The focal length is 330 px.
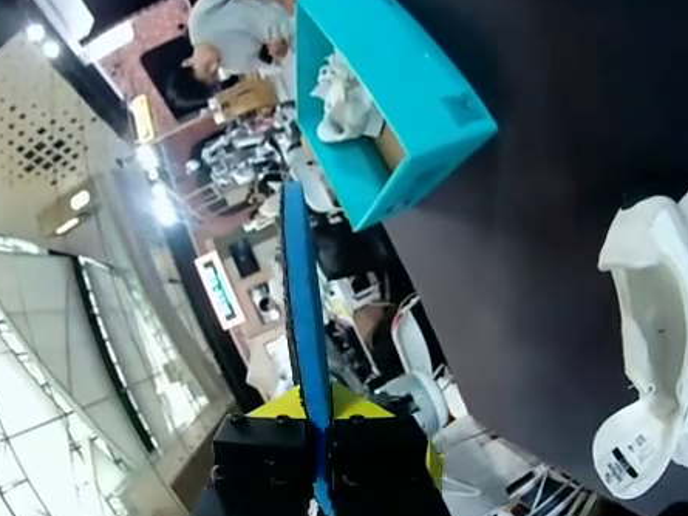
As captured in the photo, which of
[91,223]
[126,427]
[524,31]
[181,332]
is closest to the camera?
[524,31]

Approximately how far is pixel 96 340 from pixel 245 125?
15.812 feet

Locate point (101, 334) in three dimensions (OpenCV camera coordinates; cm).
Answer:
(-459.0, 145.1, 480.9)

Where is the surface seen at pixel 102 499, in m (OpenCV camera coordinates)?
(-3.693, 3.811, 2.928)

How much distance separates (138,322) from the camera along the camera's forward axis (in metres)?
5.58

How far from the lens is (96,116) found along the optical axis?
4.59m

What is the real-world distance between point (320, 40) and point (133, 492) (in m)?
6.22

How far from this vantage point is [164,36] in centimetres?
472.5

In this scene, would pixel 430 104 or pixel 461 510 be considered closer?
pixel 430 104

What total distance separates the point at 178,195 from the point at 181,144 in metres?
1.09

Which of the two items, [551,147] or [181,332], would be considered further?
[181,332]

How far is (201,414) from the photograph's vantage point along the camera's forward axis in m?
5.97

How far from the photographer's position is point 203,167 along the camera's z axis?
419.6cm

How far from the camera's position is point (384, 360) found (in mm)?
1503

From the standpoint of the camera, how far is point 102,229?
17.055 feet

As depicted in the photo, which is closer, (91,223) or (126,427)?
(126,427)

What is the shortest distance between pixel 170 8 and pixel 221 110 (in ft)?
9.89

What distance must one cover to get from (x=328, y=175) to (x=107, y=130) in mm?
6666

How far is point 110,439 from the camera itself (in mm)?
3813

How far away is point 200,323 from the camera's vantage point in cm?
680.6

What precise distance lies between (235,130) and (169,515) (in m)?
6.47

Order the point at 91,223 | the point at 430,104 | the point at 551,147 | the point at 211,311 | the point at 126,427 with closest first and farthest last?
the point at 551,147 → the point at 430,104 → the point at 126,427 → the point at 91,223 → the point at 211,311

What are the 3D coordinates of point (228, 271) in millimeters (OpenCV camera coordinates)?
(-2501, 280, 6728)
